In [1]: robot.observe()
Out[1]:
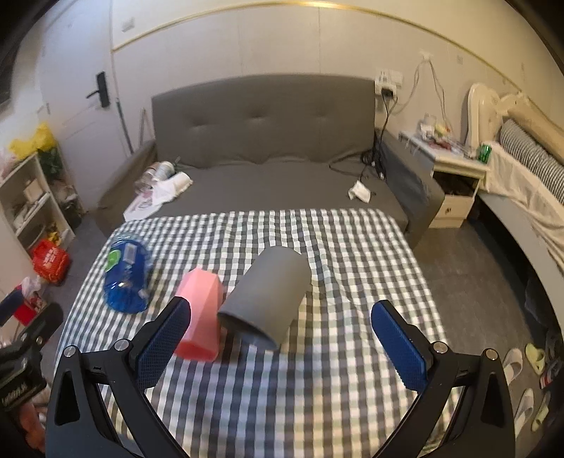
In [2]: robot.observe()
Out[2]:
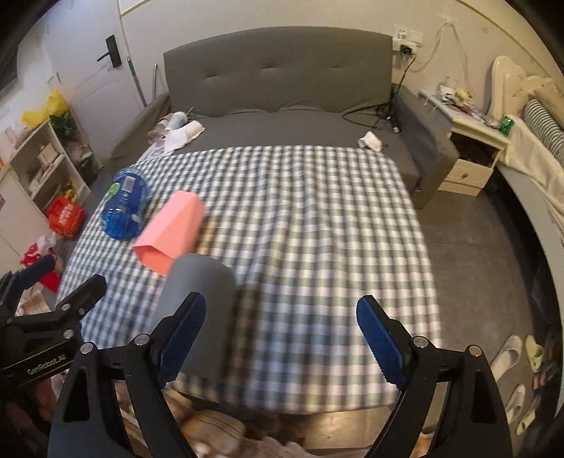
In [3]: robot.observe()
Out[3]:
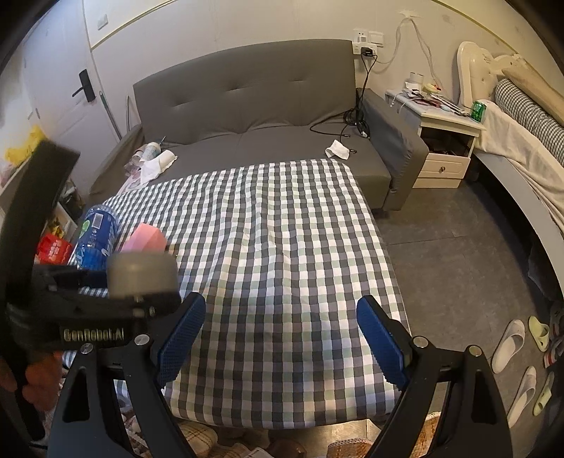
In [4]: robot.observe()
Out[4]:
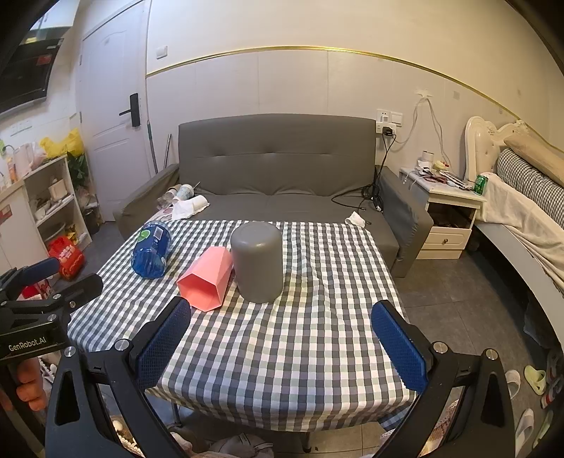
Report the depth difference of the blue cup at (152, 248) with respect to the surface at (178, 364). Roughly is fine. 11 cm.
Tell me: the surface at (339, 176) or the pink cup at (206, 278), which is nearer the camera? The pink cup at (206, 278).
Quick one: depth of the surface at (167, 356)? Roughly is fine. 7 cm.
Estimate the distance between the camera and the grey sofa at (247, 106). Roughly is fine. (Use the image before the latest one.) 91 cm.
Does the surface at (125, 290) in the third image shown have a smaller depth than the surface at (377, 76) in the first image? Yes.
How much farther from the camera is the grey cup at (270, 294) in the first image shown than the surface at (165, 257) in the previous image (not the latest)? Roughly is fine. 5 cm.
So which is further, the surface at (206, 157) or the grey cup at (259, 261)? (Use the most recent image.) The surface at (206, 157).
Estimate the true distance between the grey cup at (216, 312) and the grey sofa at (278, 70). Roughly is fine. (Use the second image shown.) 105 cm.
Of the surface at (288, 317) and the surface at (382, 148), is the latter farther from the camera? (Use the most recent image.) Yes.
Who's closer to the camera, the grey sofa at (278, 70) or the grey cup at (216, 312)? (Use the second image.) The grey cup.
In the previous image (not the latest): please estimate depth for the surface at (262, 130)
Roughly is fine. 96 cm.
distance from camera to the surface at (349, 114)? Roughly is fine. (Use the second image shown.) 87 cm.
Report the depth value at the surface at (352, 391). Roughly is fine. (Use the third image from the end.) 15 cm.
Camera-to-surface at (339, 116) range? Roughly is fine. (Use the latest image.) 104 cm.
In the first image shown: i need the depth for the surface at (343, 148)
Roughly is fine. 99 cm.
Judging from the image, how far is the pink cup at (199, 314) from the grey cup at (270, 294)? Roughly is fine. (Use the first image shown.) 8 cm.
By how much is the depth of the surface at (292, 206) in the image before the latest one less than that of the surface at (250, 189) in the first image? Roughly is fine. 55 cm.
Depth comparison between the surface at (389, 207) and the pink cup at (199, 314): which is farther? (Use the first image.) The surface at (389, 207).
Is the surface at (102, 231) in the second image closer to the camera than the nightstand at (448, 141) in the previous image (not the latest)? Yes.
